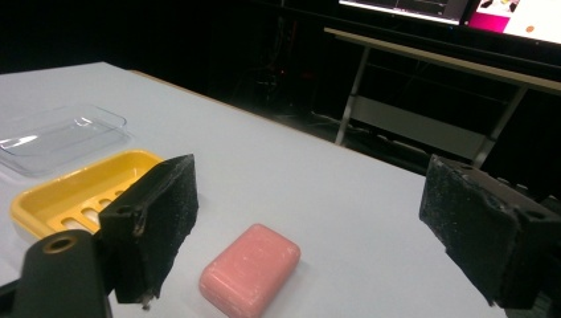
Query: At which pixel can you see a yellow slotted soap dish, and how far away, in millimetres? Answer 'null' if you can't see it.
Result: (74, 190), 271 mm
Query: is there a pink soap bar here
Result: Yes.
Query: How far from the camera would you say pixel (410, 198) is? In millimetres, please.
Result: 406
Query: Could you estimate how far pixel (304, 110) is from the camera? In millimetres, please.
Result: 1907
